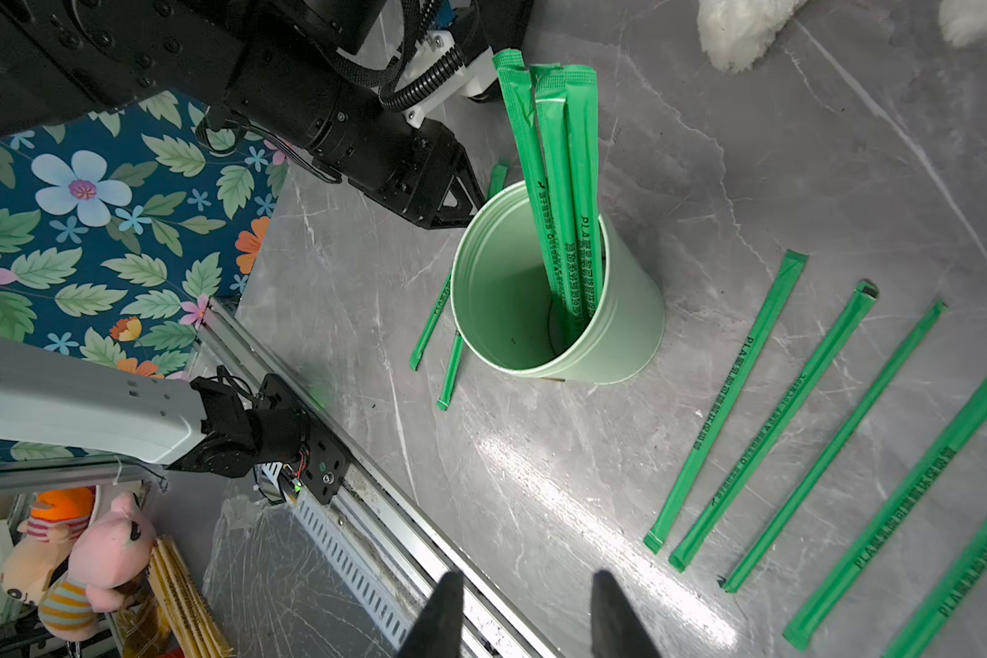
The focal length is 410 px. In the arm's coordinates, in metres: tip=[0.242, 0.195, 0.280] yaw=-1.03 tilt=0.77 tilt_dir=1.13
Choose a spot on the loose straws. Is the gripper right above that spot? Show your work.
Loose straws: at (915, 486)
Where the gripper would land: (674, 477)
Error right in the image ≈ 0.143 m
Error up in the image ≈ 0.004 m
Image right, in the arm's axes = (cos(yaw), sin(yaw)) = (cos(-1.03), sin(-1.03)) = (0.515, -0.857)
Image up, in the arm's axes = (-sin(yaw), cos(yaw)) = (0.857, 0.515)
Move = error right × image right + error up × image up = 0.143 × (0.515, -0.857) + 0.004 × (0.857, 0.515) = (0.077, -0.120) m
New position = tip + move = (0.242, 0.195) + (0.077, -0.120) = (0.319, 0.075) m
Distance to move = √(0.077² + (-0.120)²) = 0.143 m
Lined up (within 0.02 m)? 0.143 ≥ 0.02, so no
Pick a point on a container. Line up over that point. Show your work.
Container: at (626, 319)
Where the gripper would land: (674, 477)
Error right in the image ≈ -0.009 m
Error up in the image ≈ 0.096 m
Image right, in the arm's axes = (cos(yaw), sin(yaw)) = (cos(-1.03), sin(-1.03)) = (0.515, -0.857)
Image up, in the arm's axes = (-sin(yaw), cos(yaw)) = (0.857, 0.515)
Move = error right × image right + error up × image up = -0.009 × (0.515, -0.857) + 0.096 × (0.857, 0.515) = (0.078, 0.057) m
New position = tip + move = (0.242, 0.195) + (0.078, 0.057) = (0.320, 0.252) m
Distance to move = √(0.078² + 0.057²) = 0.097 m
Already lined up (within 0.02 m)? 0.097 ≥ 0.02, so no
